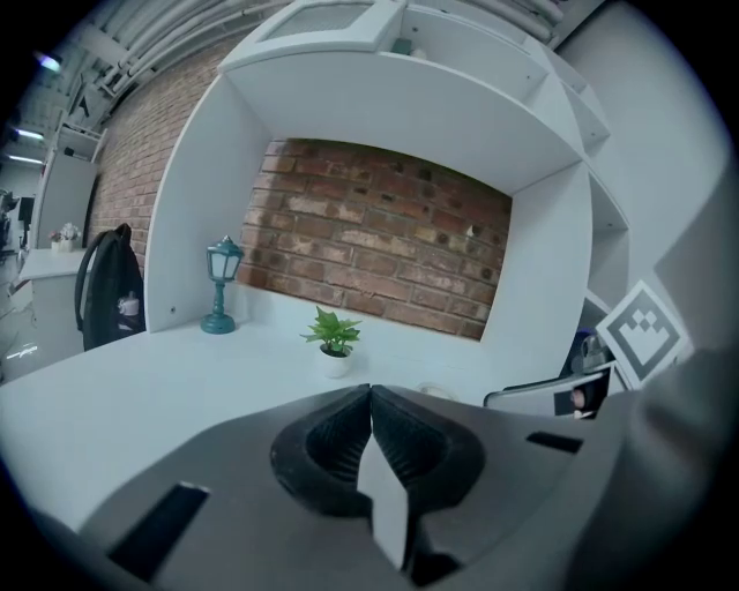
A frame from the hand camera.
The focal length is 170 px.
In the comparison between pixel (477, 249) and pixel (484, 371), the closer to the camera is pixel (484, 371).
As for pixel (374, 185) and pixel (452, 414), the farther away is pixel (374, 185).
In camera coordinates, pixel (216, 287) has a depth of 29.0 cm.
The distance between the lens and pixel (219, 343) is 26.6 cm.
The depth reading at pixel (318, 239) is 47.0 cm.
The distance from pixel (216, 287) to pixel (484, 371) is 64.6 cm.
